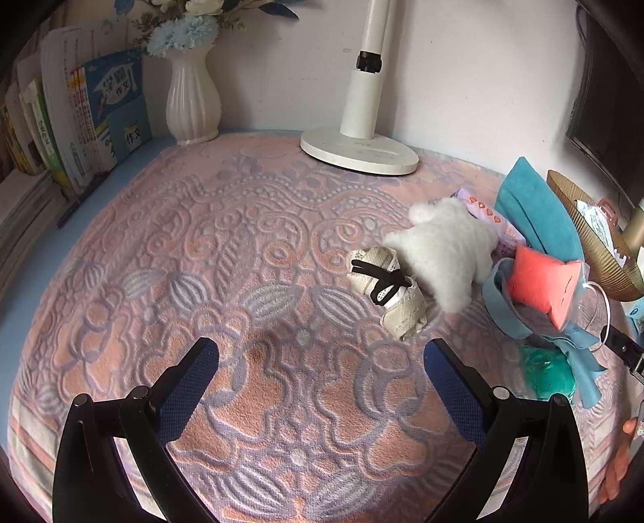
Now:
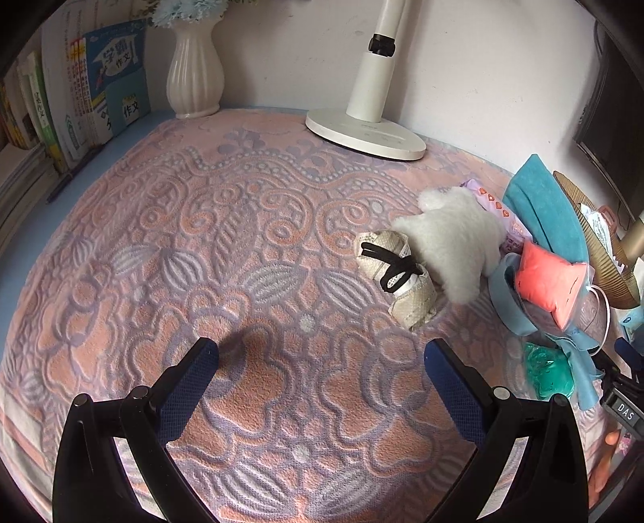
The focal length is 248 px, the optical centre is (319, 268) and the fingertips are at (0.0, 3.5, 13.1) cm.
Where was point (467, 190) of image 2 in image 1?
[457, 200]
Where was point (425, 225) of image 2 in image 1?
[414, 238]
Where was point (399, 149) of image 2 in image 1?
[391, 164]
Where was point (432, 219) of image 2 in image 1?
[421, 232]
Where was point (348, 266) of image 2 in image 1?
[342, 282]
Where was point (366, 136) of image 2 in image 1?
[359, 154]
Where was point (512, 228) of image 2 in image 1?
[504, 233]
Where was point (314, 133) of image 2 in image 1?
[308, 155]
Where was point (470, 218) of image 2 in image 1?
[459, 228]
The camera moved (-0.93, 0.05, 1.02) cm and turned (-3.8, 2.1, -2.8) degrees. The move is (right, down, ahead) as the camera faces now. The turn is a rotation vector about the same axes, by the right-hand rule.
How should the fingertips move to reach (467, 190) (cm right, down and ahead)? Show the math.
Same point in image 1: (457, 200)
Lens distortion: too large to triangulate
Estimated depth ≈ 17.0 cm
Right of the camera ≈ 12.2 cm
Down from the camera ≈ -6.4 cm
Offset = (right, down, depth) - fingertips = (12.2, -6.4, 17.0) - (0.0, 3.5, 13.1) = (12.2, -9.9, 3.9) cm
Between the fingers? no
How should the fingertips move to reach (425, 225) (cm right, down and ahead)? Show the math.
Same point in image 1: (414, 238)
Lens distortion: too large to triangulate
Estimated depth ≈ 15.1 cm
Right of the camera ≈ 7.0 cm
Down from the camera ≈ -2.9 cm
Offset = (right, down, depth) - fingertips = (7.0, -2.9, 15.1) - (0.0, 3.5, 13.1) = (7.0, -6.4, 2.0) cm
Between the fingers? no
